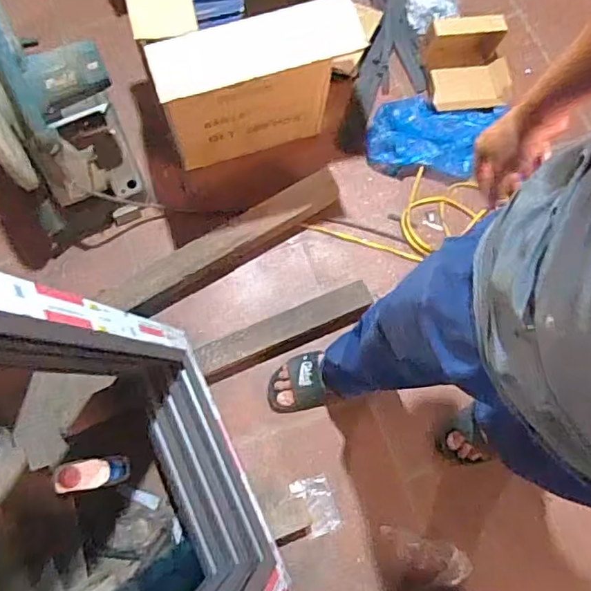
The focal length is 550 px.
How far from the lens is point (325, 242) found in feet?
4.486

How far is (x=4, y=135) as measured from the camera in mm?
992

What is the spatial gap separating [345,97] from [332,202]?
0.311m

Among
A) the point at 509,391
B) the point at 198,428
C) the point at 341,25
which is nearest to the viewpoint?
the point at 509,391

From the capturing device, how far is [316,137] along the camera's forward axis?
1.440 meters

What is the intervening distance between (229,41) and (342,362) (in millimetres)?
624

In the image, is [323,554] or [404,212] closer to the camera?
[323,554]

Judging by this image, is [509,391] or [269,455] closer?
[509,391]

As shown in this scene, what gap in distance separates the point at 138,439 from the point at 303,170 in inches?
30.93

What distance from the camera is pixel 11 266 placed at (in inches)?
51.18

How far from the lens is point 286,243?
1356 mm

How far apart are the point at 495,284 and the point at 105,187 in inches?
38.65

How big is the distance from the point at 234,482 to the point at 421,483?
40.7 centimetres

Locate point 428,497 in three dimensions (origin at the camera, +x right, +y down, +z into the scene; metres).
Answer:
(0.281, 0.430, 1.219)

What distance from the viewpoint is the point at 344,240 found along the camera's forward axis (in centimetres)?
137.2

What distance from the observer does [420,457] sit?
1.235 m

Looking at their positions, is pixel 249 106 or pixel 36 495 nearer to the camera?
pixel 36 495

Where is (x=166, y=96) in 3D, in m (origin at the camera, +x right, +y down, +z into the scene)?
(-0.219, -0.337, 0.918)

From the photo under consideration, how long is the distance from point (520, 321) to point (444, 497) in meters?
0.855

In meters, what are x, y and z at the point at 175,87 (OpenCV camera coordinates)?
(-0.203, -0.352, 0.918)

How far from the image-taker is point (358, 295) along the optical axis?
125.2 cm

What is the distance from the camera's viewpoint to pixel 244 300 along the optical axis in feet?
4.386

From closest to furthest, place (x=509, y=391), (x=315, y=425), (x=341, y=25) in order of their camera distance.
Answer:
(x=509, y=391)
(x=341, y=25)
(x=315, y=425)
